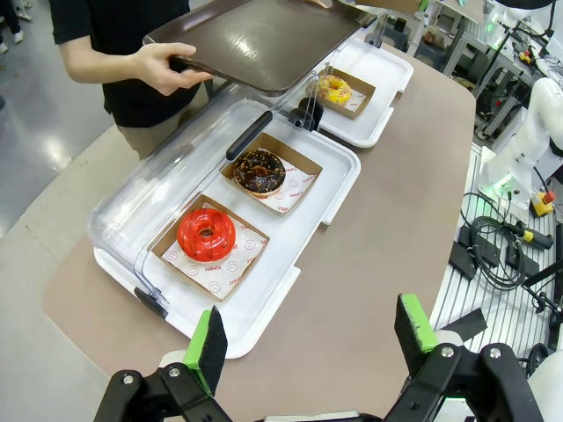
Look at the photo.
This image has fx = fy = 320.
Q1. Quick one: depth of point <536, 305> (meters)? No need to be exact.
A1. 0.70

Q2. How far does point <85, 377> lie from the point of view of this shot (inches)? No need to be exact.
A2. 42

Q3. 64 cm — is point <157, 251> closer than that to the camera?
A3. Yes

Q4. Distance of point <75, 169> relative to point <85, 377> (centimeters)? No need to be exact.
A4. 112

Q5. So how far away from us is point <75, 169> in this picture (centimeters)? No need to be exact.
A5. 154

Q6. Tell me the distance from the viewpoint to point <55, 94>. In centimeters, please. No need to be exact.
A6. 131

